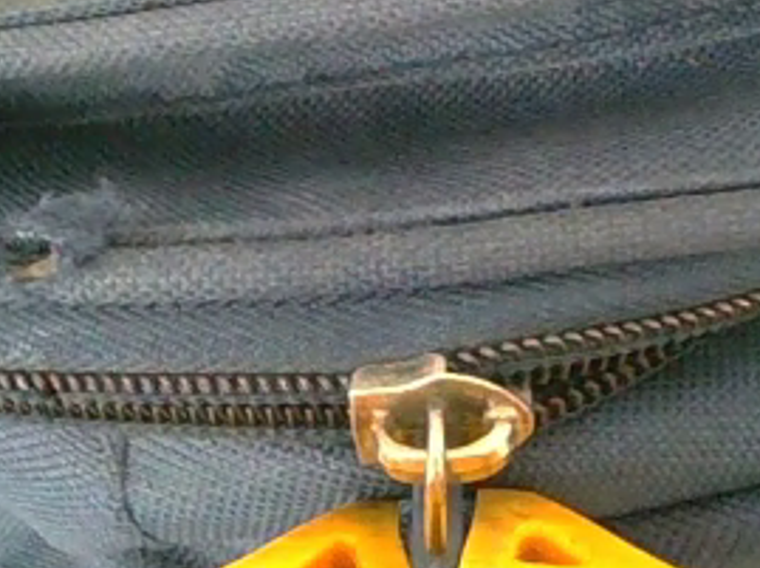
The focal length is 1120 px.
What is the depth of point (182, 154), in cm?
9.5
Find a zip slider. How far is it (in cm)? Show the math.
Location: (436, 425)
Opposite edges: (351, 383), (484, 479)
Size in pixels = √((484 - 351)² + (479 - 383)²) = 164 px
True size ≈ 1.3 cm
Distance = focal length · true size / size in pixels = 1120 · 1.3 / 164 = 8.9 cm
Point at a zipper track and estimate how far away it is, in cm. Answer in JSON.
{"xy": [574, 368], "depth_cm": 9.0}
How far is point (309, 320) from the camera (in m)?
0.089
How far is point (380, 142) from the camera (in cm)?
9.1
